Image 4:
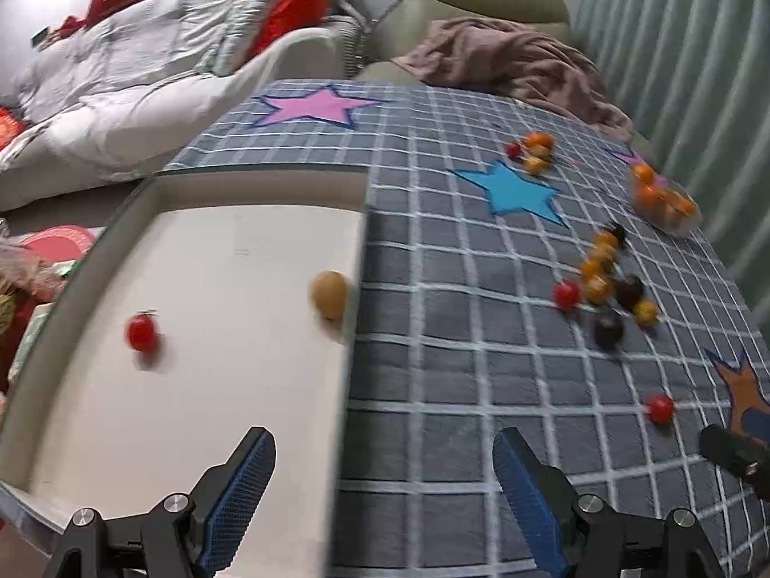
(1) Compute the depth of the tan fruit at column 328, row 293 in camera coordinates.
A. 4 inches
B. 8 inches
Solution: B. 8 inches
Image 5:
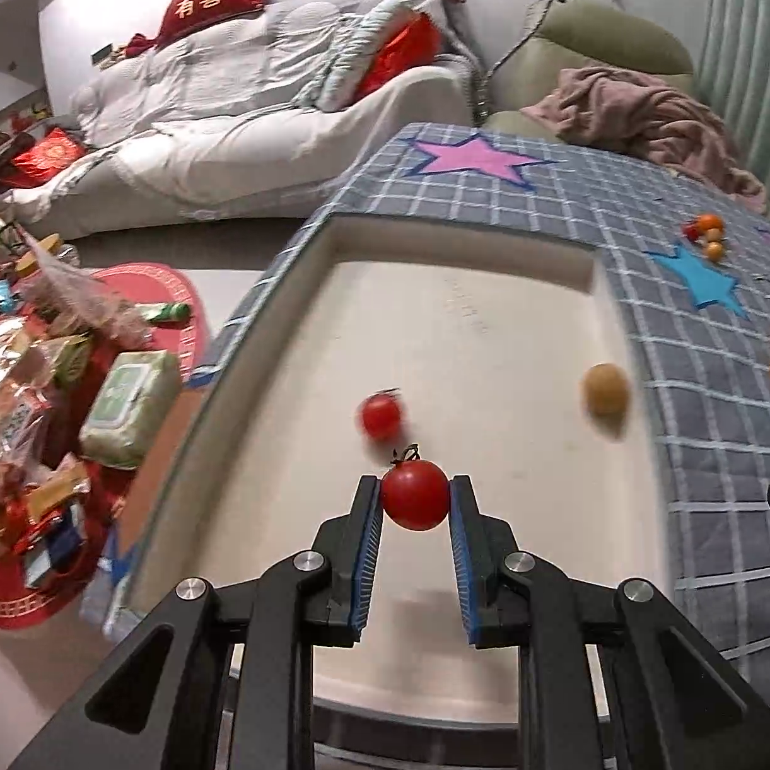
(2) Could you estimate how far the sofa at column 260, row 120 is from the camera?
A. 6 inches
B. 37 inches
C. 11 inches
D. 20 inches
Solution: B. 37 inches
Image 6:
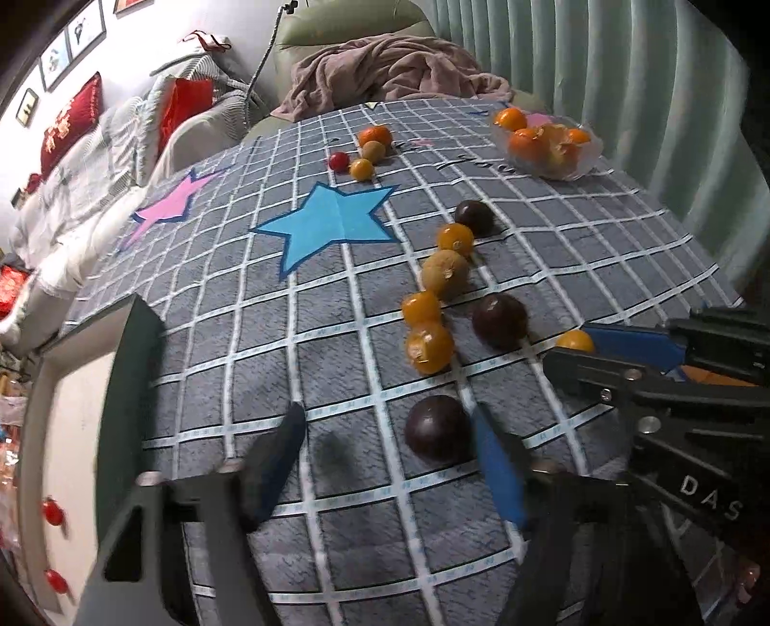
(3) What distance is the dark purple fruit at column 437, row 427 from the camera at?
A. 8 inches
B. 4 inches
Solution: B. 4 inches
